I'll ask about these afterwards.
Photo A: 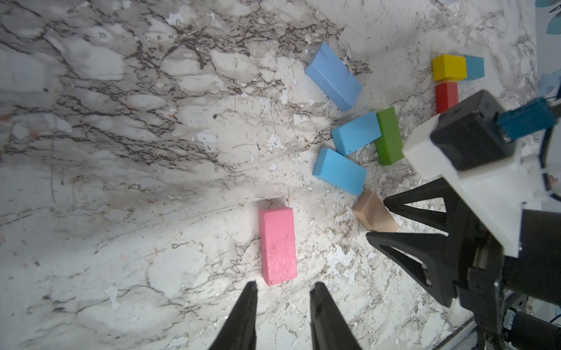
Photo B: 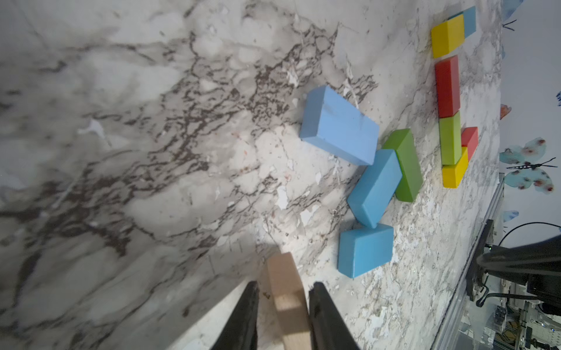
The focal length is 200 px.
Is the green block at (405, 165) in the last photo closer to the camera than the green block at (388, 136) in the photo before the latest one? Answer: Yes
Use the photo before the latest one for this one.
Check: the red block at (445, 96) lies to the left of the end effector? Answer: No
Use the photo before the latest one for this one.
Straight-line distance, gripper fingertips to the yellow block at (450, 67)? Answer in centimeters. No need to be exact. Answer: 37 cm
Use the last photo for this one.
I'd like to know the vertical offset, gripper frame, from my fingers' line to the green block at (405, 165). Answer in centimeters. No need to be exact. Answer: Up 2 cm
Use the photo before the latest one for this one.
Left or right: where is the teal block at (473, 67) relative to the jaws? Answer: Right
